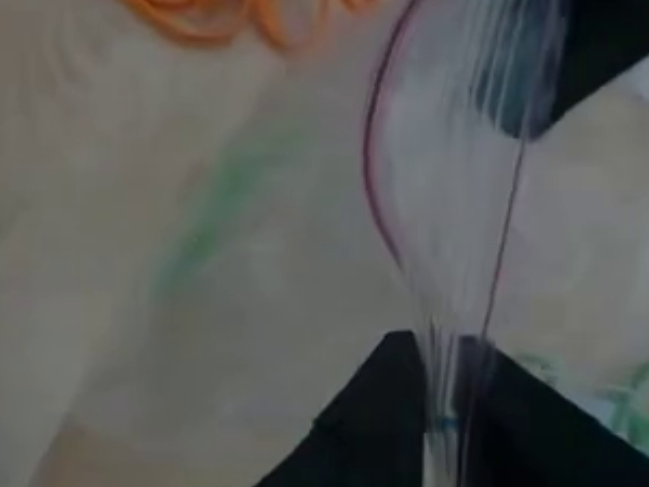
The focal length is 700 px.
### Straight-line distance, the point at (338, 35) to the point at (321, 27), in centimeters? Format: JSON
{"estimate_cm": 0.8}

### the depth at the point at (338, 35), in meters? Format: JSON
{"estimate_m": 0.282}

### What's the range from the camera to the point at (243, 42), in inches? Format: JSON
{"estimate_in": 10.6}

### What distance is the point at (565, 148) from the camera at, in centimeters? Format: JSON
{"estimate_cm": 31.1}

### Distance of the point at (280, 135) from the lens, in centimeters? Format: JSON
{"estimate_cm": 26.6}

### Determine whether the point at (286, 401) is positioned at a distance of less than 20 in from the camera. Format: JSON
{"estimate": true}

